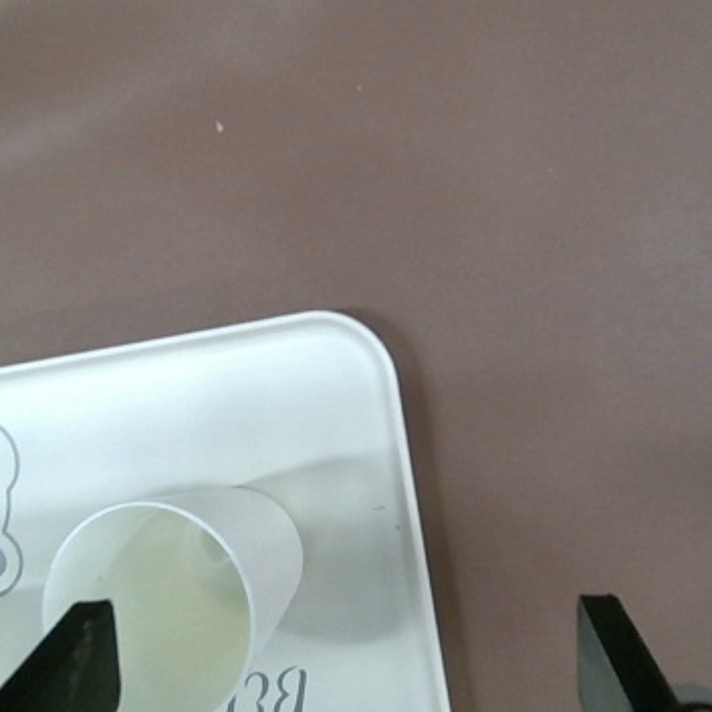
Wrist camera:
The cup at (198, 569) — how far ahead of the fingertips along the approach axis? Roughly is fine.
Roughly 17cm.
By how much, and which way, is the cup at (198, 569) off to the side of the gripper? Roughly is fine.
About 7cm left.
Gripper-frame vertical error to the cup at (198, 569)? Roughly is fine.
Shift 6cm down.
